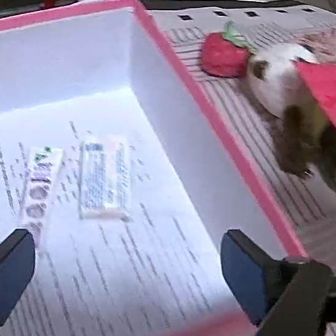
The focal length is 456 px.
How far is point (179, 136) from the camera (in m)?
0.367
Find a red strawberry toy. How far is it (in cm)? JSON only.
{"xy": [223, 54], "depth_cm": 47.7}
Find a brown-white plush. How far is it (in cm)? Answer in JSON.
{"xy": [285, 80], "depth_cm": 40.7}
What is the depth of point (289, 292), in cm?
8.4
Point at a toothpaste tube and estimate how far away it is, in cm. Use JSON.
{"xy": [40, 183], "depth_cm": 37.7}
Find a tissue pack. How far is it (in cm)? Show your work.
Position in the image: (105, 177)
Endpoints: (79, 177), (129, 177)
Size in pixels = 129 - 79 = 50 px
Real size ≈ 4.0 cm
Distance = focal length · real size / size in pixels = 456 · 4.0 / 50 = 36.5 cm
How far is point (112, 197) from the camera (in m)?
0.349
